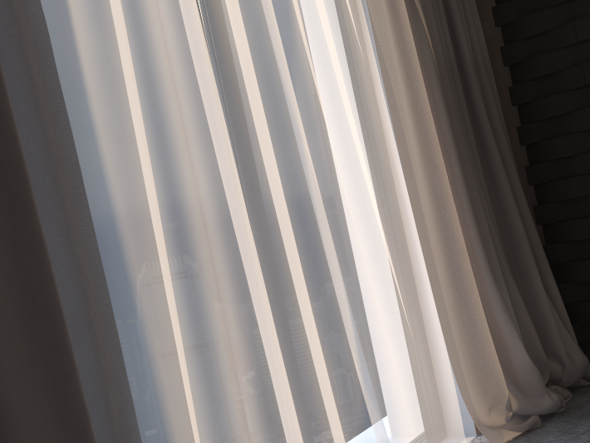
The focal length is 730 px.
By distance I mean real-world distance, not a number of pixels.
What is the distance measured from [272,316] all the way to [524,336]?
145 cm

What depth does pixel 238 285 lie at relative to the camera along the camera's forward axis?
2.04 m

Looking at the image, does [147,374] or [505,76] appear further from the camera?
[505,76]

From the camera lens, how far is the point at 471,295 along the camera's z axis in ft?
9.51

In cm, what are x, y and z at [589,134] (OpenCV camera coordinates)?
(136, -40, 322)

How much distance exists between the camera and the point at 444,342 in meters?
2.92

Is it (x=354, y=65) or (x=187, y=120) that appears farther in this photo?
(x=354, y=65)

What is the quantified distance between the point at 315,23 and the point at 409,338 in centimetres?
118

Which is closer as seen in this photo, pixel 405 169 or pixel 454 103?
pixel 405 169

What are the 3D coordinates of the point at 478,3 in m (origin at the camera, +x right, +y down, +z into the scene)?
(0.93, -1.11, 3.62)

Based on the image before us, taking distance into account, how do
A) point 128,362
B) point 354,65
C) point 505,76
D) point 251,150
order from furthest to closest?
1. point 505,76
2. point 354,65
3. point 251,150
4. point 128,362

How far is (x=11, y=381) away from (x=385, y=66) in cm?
191

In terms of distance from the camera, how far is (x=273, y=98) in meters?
2.31

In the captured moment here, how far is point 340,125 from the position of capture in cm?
257

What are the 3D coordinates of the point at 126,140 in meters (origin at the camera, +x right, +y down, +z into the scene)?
(-0.40, -0.19, 1.82)

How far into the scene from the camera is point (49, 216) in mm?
1559

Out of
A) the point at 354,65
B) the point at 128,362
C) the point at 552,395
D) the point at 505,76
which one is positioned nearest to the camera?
the point at 128,362

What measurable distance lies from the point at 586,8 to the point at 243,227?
2070 mm

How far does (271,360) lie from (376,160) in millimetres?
994

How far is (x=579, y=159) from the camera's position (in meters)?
3.27

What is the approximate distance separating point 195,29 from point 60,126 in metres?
0.55

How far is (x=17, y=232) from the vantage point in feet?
4.75

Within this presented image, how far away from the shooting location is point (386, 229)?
9.01ft
